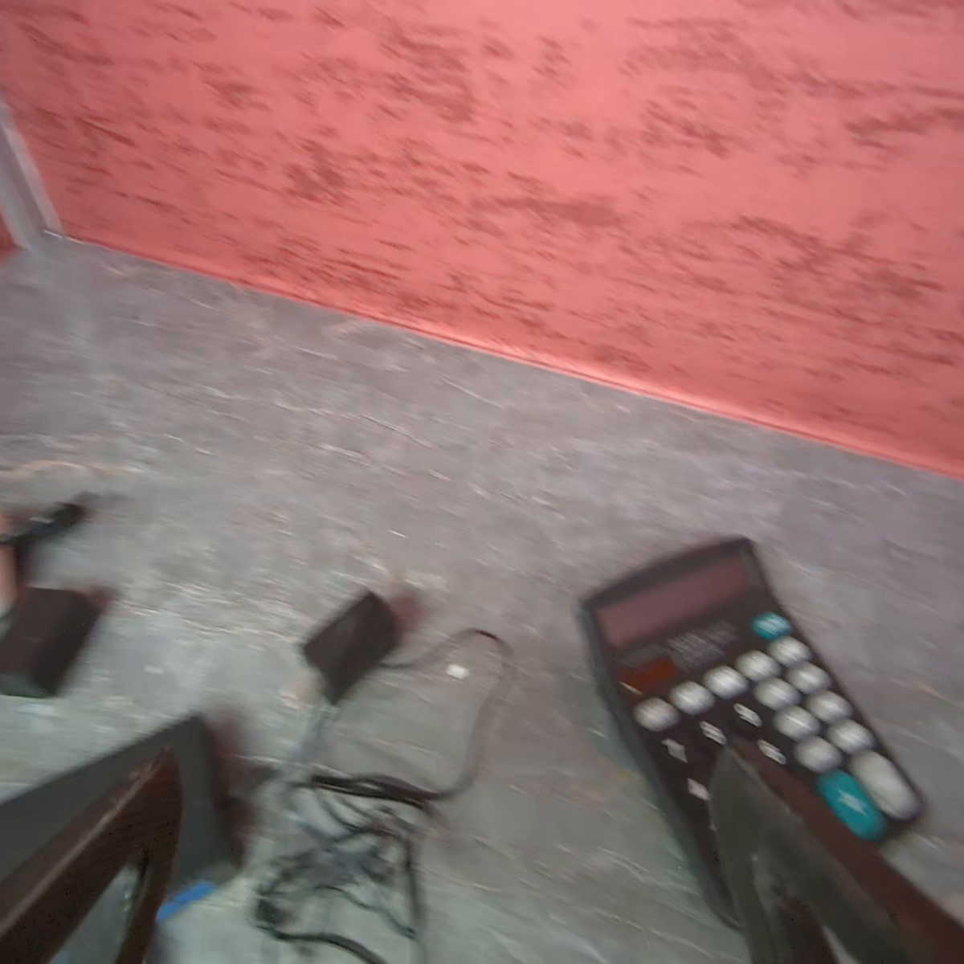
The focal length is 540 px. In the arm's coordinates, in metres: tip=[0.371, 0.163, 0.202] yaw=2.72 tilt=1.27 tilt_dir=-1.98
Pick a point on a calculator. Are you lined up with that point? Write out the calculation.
Calculator: pixel (721, 667)
Going straight down, the gripper lands at: (442, 949)
Error right in the picture ≈ 0.147 m
Error up in the picture ≈ 0.102 m
Picture right, in the arm's axes = (cos(yaw), sin(yaw)) = (cos(2.72), sin(2.72)) = (-0.912, 0.409)
Picture up, in the arm's axes = (-sin(yaw), cos(yaw)) = (-0.409, -0.912)
Move = error right × picture right + error up × picture up = 0.147 × (-0.912, 0.409) + 0.102 × (-0.409, -0.912) = (-0.176, -0.033) m
New position = tip + move = (0.371, 0.163) + (-0.176, -0.033) = (0.195, 0.130) m
Length of the move = √((-0.176)² + (-0.033)²) = 0.179 m
Lined up (within 0.02 m)? 0.179 ≥ 0.02, so no
